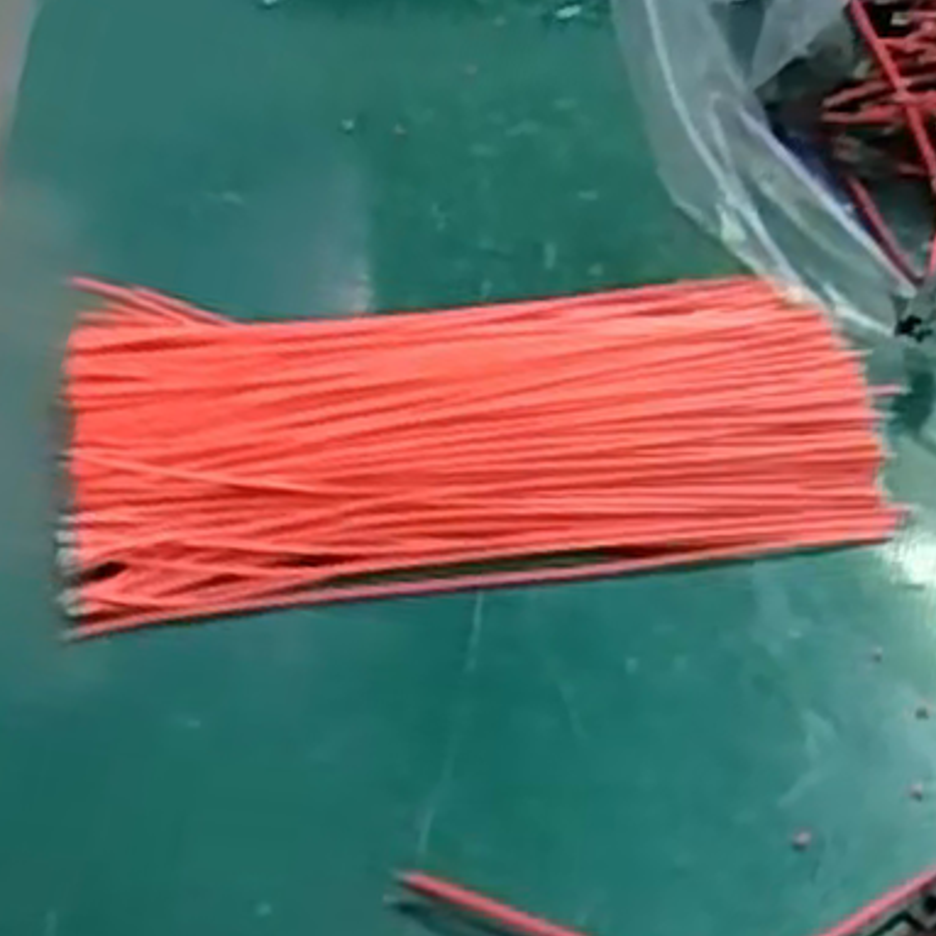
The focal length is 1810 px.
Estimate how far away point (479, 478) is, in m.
0.404
